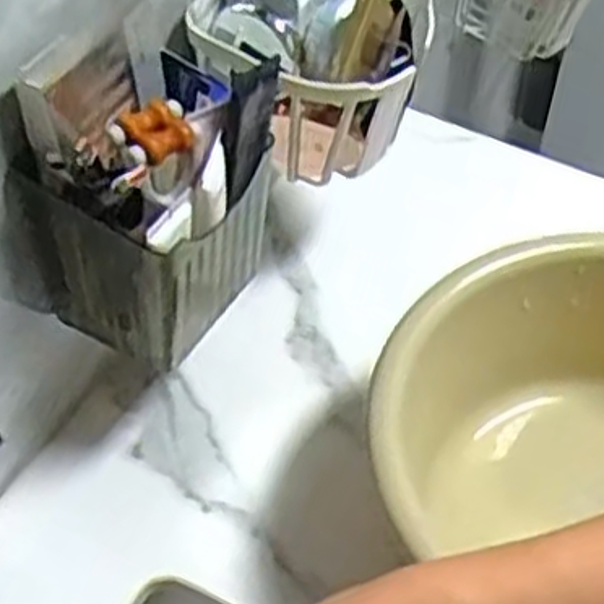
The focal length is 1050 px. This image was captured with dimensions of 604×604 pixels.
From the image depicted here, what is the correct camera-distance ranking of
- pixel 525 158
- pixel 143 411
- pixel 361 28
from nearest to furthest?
pixel 361 28 → pixel 143 411 → pixel 525 158

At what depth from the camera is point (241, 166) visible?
542 millimetres

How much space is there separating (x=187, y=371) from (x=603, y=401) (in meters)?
0.265

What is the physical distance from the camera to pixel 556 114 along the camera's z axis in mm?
1335

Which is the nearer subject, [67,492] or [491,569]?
[491,569]

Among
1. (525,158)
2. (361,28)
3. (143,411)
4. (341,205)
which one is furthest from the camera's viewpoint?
(341,205)

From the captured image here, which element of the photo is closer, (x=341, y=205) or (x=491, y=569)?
(x=491, y=569)

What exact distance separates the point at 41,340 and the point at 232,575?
0.575 ft

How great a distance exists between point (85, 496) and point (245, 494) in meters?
0.094

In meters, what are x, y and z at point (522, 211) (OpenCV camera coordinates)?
(0.184, -0.075, 0.873)

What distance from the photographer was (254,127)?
535mm

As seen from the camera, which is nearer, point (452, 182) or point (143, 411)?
point (143, 411)

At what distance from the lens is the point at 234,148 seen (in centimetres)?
53.6

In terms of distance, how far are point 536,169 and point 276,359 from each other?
0.941 feet

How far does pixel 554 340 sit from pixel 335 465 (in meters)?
0.158

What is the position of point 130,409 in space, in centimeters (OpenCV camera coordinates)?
(-10.8, 6.8, 67.4)

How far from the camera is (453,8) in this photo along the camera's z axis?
3.312 ft

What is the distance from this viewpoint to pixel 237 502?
626 millimetres

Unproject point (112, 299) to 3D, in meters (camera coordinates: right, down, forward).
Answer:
(-0.099, -0.001, 0.564)

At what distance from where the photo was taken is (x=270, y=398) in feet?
2.229

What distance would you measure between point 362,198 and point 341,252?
0.055 m

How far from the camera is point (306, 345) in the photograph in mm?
707

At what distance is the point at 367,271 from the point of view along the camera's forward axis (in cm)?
94.6
